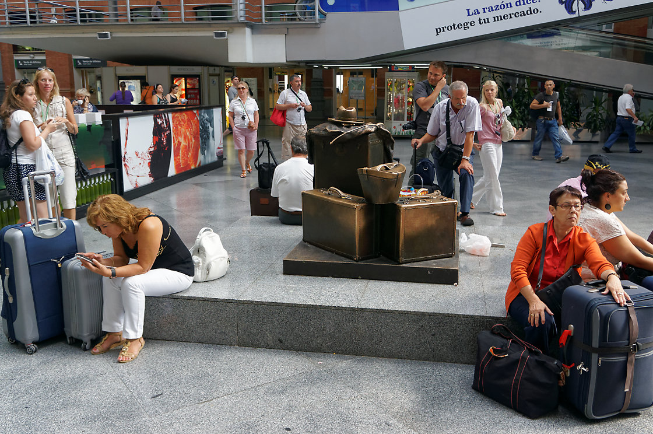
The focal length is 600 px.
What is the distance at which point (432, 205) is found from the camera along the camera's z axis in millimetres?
4763

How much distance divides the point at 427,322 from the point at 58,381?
256cm

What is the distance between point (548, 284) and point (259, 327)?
211 centimetres

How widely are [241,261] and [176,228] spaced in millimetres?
2557

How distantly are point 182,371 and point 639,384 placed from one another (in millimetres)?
2925

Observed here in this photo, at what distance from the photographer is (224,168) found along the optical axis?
44.2 ft

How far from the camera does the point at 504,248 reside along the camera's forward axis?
5.94 m

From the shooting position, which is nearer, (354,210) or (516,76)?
(354,210)

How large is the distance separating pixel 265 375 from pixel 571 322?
6.64ft

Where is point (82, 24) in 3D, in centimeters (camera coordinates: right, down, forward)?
(-688, -544, 1690)

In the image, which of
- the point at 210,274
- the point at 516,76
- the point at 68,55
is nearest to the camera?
the point at 210,274

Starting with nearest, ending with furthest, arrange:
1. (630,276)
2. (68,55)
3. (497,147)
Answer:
(630,276) < (497,147) < (68,55)

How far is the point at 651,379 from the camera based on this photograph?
11.5ft

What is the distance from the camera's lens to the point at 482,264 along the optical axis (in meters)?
5.40

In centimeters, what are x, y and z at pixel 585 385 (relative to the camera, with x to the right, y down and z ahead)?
(149, 97, 343)

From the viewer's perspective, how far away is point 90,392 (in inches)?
154

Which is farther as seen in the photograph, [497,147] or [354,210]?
[497,147]

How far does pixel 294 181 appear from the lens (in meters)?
6.48

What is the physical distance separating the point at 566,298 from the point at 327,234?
2147mm

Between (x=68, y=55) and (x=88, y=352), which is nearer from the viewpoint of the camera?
(x=88, y=352)

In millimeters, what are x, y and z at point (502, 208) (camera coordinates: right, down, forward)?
(2435, -117, 8238)

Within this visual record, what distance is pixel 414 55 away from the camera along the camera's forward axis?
54.9 ft

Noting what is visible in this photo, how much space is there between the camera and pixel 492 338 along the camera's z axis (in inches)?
147
